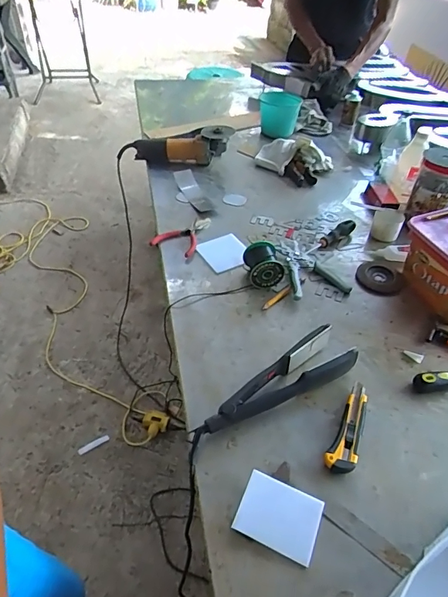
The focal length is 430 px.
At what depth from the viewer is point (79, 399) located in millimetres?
1543

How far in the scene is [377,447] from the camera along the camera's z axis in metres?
0.641

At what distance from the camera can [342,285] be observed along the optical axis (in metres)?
0.906

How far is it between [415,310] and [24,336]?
1.490m

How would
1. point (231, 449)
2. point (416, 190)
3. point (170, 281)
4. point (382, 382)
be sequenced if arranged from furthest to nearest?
point (416, 190) > point (170, 281) > point (382, 382) > point (231, 449)

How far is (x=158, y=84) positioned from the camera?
6.422 feet

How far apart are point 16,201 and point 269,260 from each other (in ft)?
6.811

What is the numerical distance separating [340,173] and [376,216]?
341 mm

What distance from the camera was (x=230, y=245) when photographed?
98.9cm

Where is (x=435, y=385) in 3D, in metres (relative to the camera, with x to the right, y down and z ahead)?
(0.356, 0.146, 0.723)

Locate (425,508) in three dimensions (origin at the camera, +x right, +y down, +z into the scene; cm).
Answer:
(27.3, 28.4, 58.3)

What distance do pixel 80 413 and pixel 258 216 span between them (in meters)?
0.940

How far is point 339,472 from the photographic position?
60.7cm

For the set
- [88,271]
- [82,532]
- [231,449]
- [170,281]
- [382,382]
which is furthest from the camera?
[88,271]

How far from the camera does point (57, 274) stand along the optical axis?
6.759 feet

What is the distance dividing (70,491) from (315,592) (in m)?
1.023

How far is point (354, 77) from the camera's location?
168.9cm

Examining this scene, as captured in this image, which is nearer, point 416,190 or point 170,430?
point 416,190

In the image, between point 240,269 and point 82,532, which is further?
point 82,532

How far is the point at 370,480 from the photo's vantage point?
605 mm

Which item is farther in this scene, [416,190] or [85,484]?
[85,484]

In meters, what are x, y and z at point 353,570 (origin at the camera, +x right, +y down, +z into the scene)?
(0.157, 0.331, 0.525)

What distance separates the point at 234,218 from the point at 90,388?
2.908 ft
